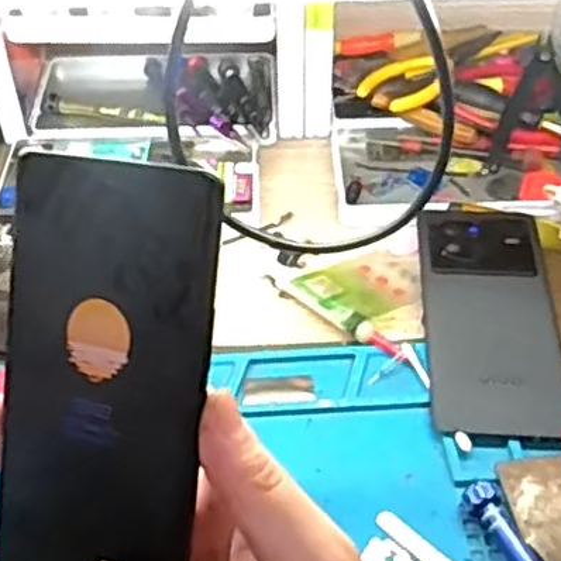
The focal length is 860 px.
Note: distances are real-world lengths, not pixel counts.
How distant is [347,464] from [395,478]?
0.025m

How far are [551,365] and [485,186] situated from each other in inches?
6.59

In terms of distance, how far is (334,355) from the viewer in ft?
1.578

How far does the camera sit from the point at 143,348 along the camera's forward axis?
0.267 m

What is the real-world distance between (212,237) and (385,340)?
24.3 centimetres

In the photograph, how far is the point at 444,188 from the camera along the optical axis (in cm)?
59.5

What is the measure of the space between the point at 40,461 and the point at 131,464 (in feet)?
0.118

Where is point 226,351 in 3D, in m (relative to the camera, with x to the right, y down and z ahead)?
(-0.031, 0.040, 0.484)

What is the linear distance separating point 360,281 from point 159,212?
273 millimetres

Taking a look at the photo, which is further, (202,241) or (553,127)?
(553,127)

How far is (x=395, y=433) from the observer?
17.60 inches

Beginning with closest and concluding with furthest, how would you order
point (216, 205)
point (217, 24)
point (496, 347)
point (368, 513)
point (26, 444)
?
point (216, 205)
point (26, 444)
point (368, 513)
point (496, 347)
point (217, 24)

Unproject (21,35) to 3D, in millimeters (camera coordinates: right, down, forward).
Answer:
(-174, -164, 565)

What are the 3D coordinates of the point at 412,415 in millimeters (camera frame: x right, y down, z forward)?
(68, 70, 453)

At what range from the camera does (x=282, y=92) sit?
59.7 cm

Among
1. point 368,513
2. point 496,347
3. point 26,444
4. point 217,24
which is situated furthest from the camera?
point 217,24

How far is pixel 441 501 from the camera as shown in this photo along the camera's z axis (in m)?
0.418

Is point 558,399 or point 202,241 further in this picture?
point 558,399

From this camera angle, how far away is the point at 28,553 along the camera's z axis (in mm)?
293

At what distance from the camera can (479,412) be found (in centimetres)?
45.0

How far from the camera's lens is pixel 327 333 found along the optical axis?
50.1 cm

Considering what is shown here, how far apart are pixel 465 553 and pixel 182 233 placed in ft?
0.751

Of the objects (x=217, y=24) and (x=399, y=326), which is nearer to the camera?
(x=399, y=326)
